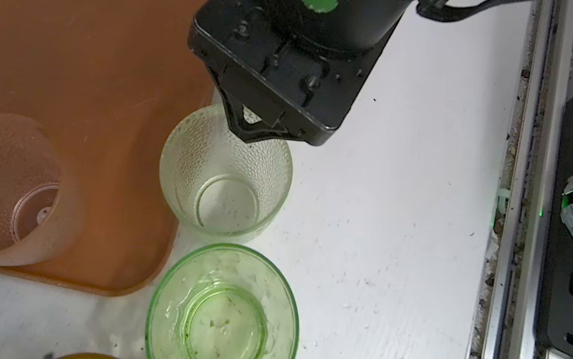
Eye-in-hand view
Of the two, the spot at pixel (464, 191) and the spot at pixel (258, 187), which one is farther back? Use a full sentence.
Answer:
Of the spot at pixel (464, 191) and the spot at pixel (258, 187), the more distant from the viewpoint is the spot at pixel (464, 191).
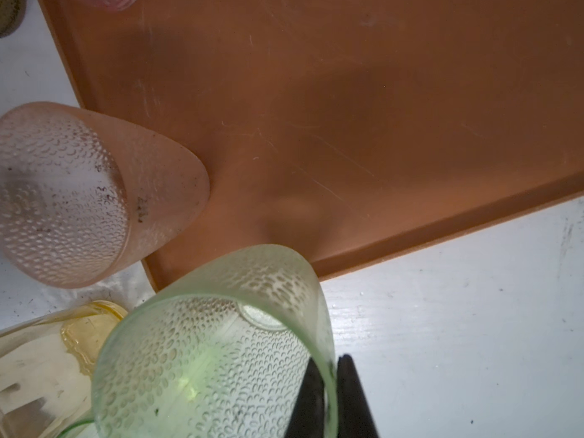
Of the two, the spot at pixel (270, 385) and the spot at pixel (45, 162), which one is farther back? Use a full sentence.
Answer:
Of the spot at pixel (270, 385) and the spot at pixel (45, 162), the more distant from the viewpoint is the spot at pixel (45, 162).
